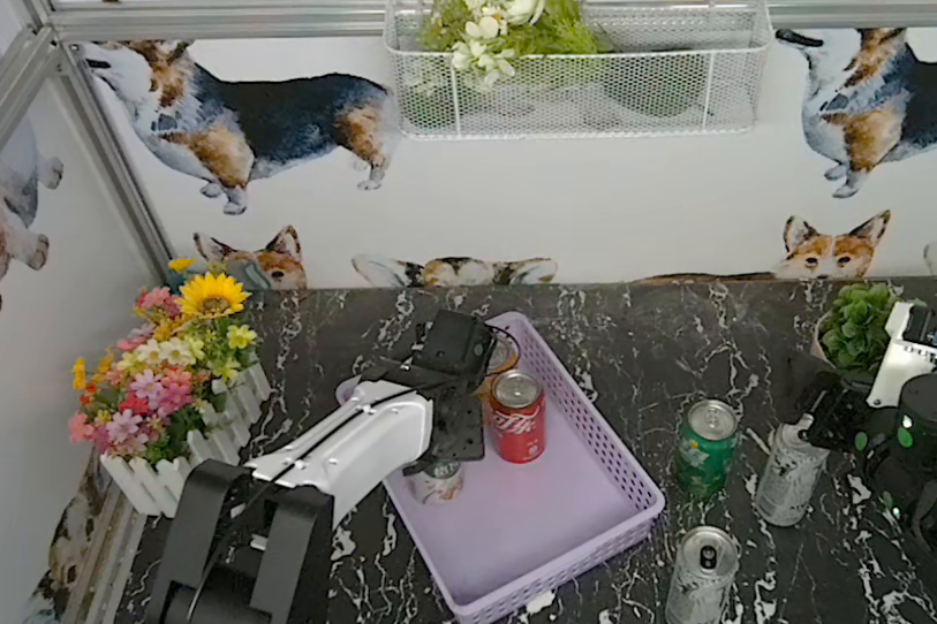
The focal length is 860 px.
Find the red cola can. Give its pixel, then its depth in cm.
(519, 396), 97.5 cm
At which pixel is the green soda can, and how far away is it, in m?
(705, 451), 0.956 m
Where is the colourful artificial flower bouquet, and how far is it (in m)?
(145, 398), 0.893 m
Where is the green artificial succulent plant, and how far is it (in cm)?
(856, 328), 99.8 cm
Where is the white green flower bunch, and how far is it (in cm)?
(508, 5), 79.2 cm
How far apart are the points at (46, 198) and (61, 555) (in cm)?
40.1
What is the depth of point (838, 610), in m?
0.934
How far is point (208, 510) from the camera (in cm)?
52.9
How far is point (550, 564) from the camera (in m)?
0.880
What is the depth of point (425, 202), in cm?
118.6
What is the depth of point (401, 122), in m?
0.942
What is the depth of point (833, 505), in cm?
101.1
